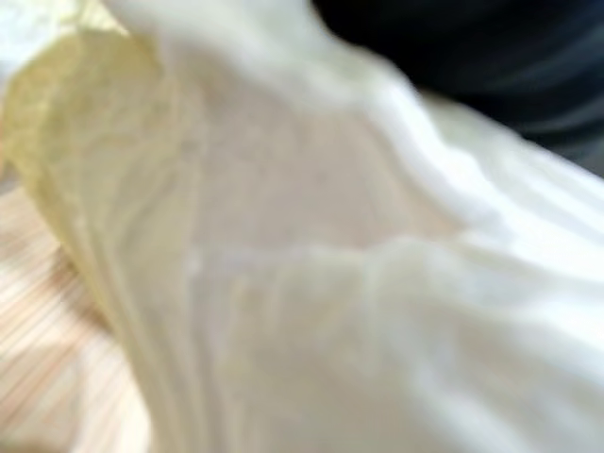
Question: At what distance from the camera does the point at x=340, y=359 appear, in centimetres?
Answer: Its depth is about 10.2 centimetres.

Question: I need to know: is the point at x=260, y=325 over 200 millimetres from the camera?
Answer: no

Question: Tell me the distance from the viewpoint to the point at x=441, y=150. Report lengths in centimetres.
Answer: Looks like 11.6 centimetres.

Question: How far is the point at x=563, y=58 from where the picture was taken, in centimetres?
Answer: About 9.3 centimetres.

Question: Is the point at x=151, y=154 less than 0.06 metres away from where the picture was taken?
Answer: no

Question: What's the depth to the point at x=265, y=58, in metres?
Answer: Roughly 0.121 metres.

